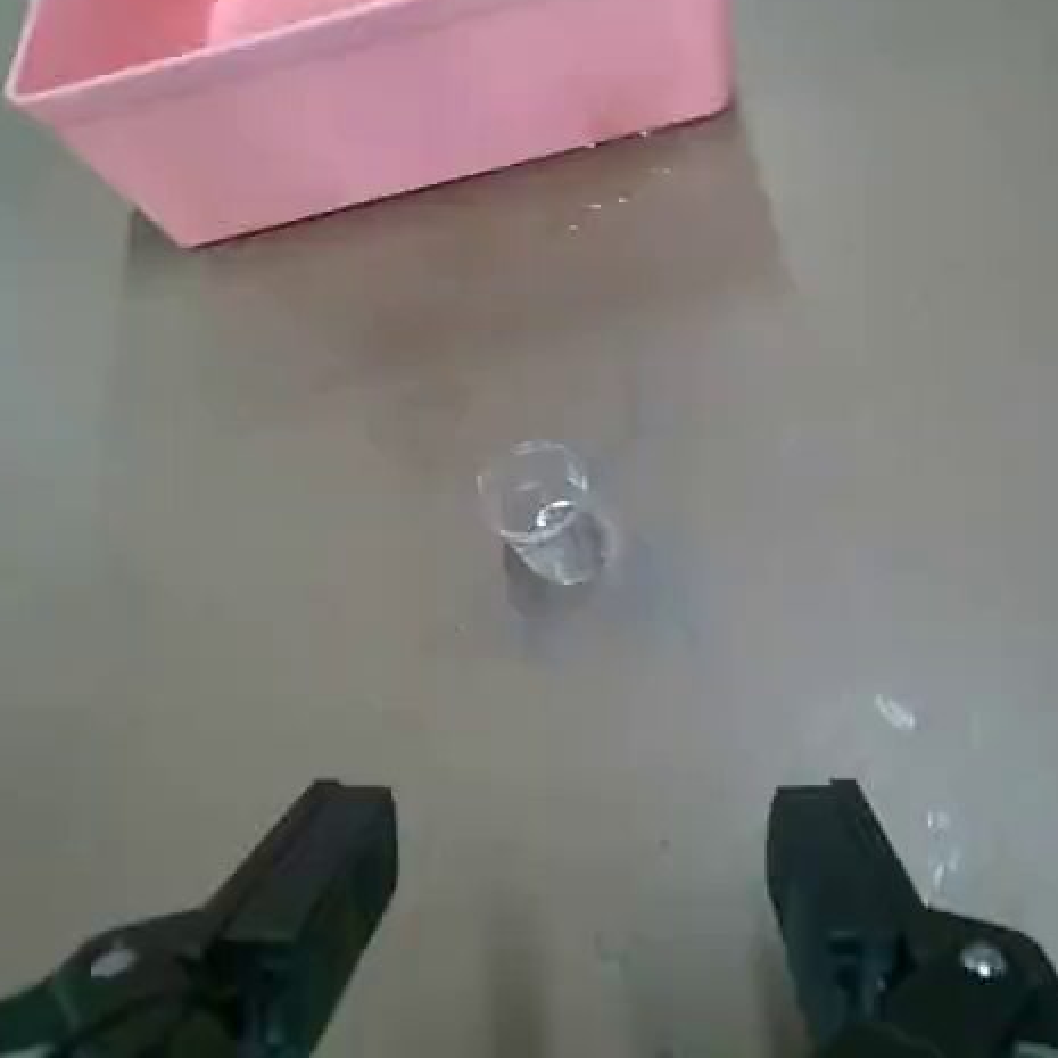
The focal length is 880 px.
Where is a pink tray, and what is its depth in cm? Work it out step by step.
Location: (240, 96)
Edge pixels: (17, 105), (724, 105)
Size in pixels = 724 - 17 = 707 px
Physical size: about 31.4 cm
Distance from the camera = focal length * physical size / size in pixels = 880 * 31.4 / 707 = 39.1 cm
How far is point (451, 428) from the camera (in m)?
0.384
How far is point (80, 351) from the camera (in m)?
0.448
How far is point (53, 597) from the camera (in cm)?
38.4
